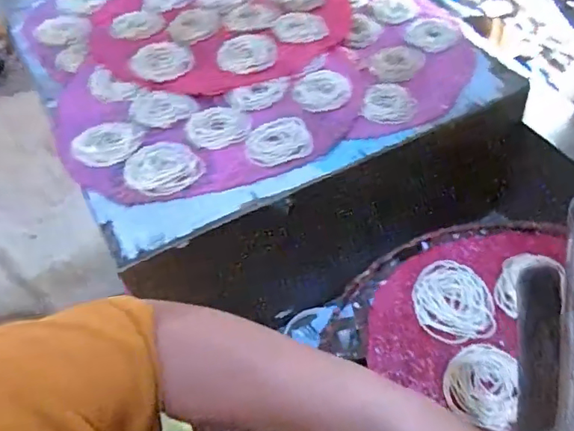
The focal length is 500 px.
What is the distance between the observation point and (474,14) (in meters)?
0.991

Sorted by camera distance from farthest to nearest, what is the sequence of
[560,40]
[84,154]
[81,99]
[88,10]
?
[560,40] → [88,10] → [81,99] → [84,154]

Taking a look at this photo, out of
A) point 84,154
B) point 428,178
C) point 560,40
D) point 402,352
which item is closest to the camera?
point 402,352

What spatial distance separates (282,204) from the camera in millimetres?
531

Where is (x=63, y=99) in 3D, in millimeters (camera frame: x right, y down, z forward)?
(-254, -135, 676)

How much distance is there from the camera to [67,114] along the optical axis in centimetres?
67.0

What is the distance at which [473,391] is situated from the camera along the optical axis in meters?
0.394

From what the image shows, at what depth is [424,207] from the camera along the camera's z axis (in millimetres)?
521

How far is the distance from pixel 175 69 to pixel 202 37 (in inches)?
2.85

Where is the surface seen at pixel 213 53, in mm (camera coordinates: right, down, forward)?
(-86, -206, 695)

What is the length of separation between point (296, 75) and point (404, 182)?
0.214 meters

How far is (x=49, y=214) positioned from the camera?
50.84 inches

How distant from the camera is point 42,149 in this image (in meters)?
1.191

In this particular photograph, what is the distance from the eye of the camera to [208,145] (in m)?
0.600

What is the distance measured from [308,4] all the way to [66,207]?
801 mm

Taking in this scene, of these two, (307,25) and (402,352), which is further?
(307,25)

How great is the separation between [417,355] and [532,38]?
759 mm

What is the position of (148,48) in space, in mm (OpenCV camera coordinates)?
(-170, -214, 722)

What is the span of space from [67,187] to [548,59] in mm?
1061

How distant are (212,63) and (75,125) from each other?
0.573 feet

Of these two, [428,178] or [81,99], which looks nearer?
[428,178]

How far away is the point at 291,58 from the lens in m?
0.675
